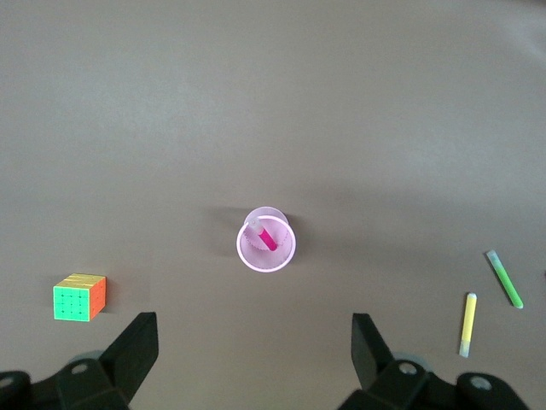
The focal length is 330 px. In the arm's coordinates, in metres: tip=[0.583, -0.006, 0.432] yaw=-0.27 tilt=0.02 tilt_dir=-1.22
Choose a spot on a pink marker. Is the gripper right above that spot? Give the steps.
Pink marker: at (254, 224)
Going straight down, the gripper lands at: (266, 217)
Error right in the image: about -0.016 m
Error up in the image: about 0.005 m, after correcting for the viewing angle (in raw pixels, the point is below the landing spot)
Image right, in the arm's axes = (cos(yaw), sin(yaw)) = (cos(-0.27), sin(-0.27)) = (0.964, -0.267)
Image up, in the arm's axes = (-sin(yaw), cos(yaw)) = (0.267, 0.964)
Move = error right * image right + error up * image up = -0.016 * (0.964, -0.267) + 0.005 * (0.267, 0.964) = (-0.014, 0.009) m
Goal = tip + move = (0.583, -0.006) + (-0.014, 0.009) = (0.569, 0.003) m
Length of the move = sqrt((-0.014)^2 + 0.009^2) = 0.017 m
Lined up (within 0.02 m)? 0.017 < 0.02, so yes
